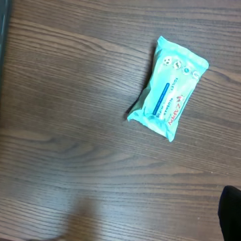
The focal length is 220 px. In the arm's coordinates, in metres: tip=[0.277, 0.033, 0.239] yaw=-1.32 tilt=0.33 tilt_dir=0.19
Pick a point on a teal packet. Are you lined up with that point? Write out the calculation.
Teal packet: pixel (167, 88)
Where the gripper would land: (97, 122)
Offset right in the image ≈ 0.097 m
Offset up in the image ≈ 0.053 m
Image right, in the arm's axes = (cos(yaw), sin(yaw)) = (cos(-1.32), sin(-1.32)) = (0.248, -0.969)
Image up, in the arm's axes = (-sin(yaw), cos(yaw)) = (0.969, 0.248)
Move = offset right · image right + offset up · image up = 0.097 · (0.248, -0.969) + 0.053 · (0.969, 0.248) = (0.075, -0.081) m
Target = tip + move = (0.277, 0.033) + (0.075, -0.081) = (0.352, -0.048) m
Distance to move = √(0.075² + (-0.081)²) = 0.110 m
Lined up (within 0.02 m)? 0.110 ≥ 0.02, so no
